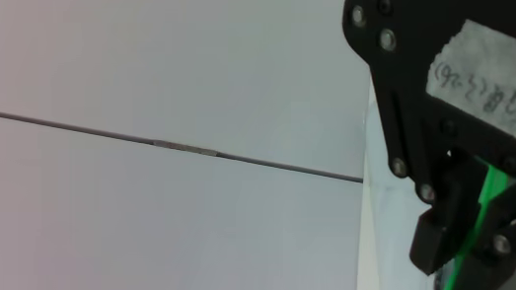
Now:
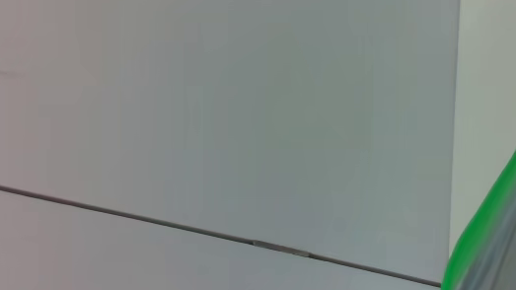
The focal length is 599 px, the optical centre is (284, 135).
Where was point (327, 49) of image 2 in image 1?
out of view
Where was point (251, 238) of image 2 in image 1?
[151, 137]
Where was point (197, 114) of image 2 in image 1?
[83, 0]
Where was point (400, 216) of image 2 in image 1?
[314, 110]
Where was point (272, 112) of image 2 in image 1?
out of view
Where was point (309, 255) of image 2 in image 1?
[216, 154]
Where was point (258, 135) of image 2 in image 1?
[156, 24]
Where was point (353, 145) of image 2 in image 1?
[264, 35]
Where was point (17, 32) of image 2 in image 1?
out of view
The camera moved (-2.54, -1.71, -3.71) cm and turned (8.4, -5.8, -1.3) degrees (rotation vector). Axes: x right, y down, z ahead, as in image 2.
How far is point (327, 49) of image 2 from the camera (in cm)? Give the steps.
Same point in image 1: out of view, so can't triangulate
Estimated depth: about 53.3 cm
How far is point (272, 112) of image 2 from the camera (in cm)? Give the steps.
Same point in image 1: out of view, so can't triangulate
Estimated depth: about 50.0 cm
